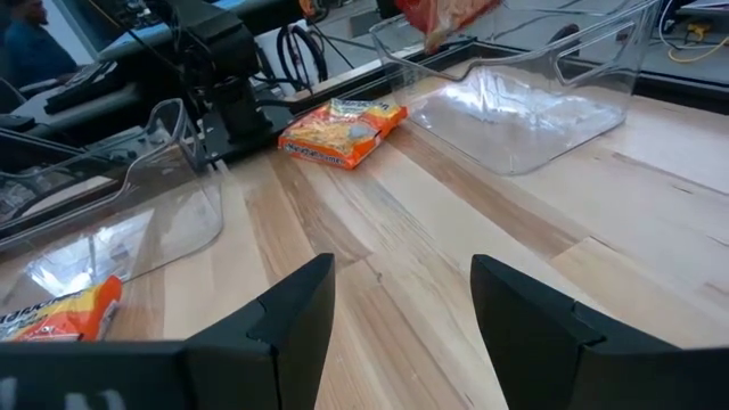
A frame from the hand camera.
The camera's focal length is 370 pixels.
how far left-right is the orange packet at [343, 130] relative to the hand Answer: left by 1.6 inches
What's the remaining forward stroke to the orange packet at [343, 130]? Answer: 13.7 inches
